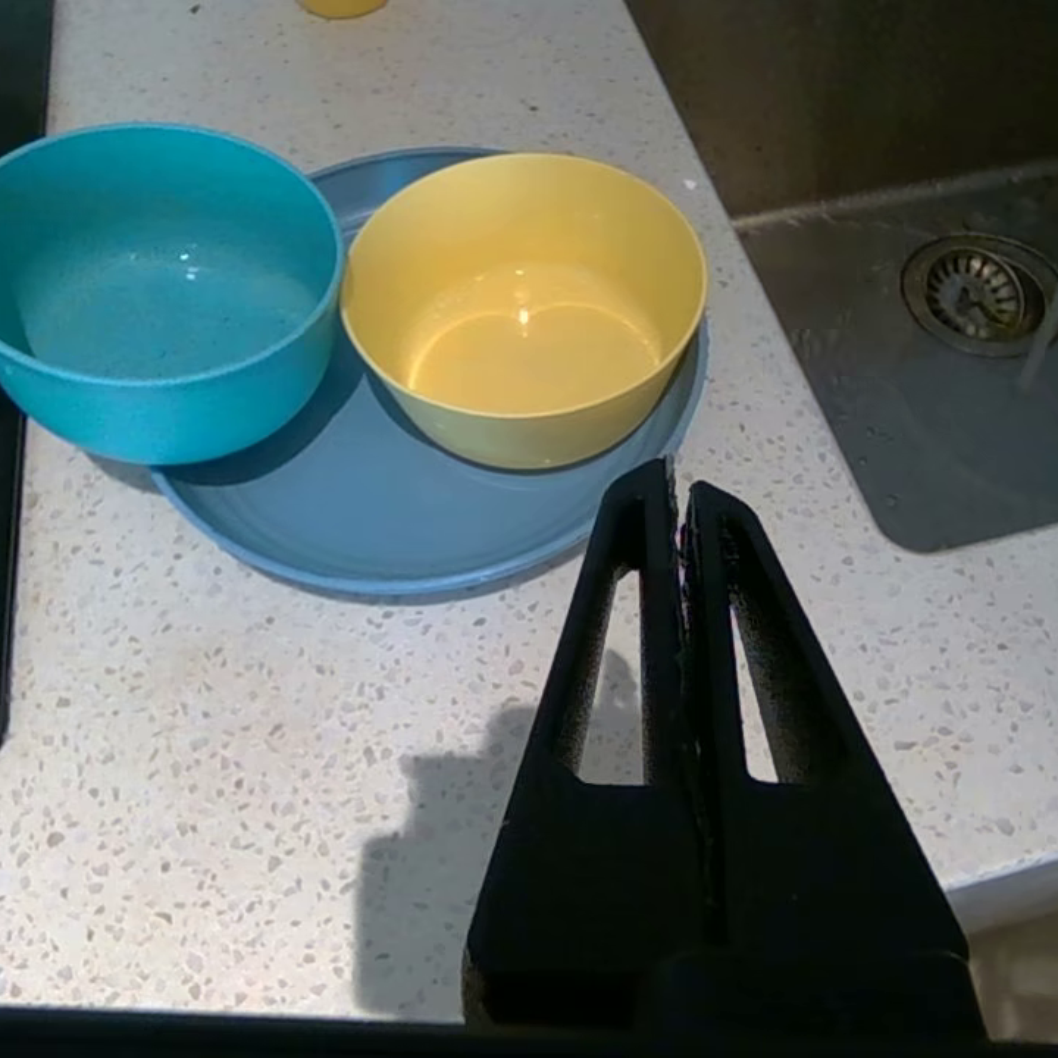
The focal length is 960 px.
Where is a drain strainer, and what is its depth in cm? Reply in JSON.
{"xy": [976, 276], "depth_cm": 66.3}
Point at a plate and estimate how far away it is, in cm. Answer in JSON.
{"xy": [348, 509], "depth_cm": 32.2}
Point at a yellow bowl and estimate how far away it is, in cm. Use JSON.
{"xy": [525, 266], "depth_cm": 36.3}
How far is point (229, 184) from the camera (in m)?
0.33
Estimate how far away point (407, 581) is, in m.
0.29
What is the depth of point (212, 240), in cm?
34.2
